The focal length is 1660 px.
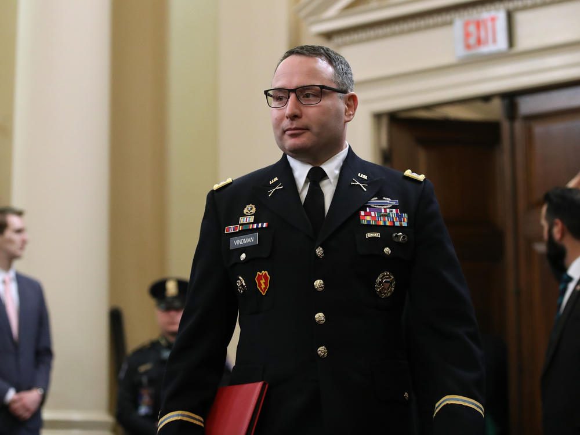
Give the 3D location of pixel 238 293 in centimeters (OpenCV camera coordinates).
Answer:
(-12, 18, 384)

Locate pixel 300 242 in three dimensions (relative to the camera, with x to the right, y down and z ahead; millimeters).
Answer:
(24, 57, 3736)

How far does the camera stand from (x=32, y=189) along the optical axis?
37.8 ft

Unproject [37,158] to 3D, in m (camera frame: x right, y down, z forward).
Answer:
(-1.75, -0.41, 11.52)

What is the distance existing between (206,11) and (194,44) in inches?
11.0

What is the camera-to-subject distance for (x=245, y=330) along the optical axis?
12.5 ft

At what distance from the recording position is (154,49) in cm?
1316

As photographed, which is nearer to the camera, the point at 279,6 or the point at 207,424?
the point at 207,424

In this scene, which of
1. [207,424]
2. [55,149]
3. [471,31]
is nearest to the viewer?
[207,424]

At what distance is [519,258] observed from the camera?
1007 cm

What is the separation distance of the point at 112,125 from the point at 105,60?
97 centimetres

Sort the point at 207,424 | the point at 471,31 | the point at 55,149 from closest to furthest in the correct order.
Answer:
1. the point at 207,424
2. the point at 471,31
3. the point at 55,149

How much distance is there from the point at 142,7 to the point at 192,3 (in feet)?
1.41

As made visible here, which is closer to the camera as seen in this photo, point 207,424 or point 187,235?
point 207,424

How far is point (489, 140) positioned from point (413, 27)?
1.33 m

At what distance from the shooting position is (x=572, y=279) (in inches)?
272

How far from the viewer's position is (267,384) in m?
3.58

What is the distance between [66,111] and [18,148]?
0.43m

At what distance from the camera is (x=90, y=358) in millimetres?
11391

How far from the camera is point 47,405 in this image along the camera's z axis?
11.1 metres

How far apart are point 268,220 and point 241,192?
216 mm

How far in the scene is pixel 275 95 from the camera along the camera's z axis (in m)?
3.84

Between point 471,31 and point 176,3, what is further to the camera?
point 176,3
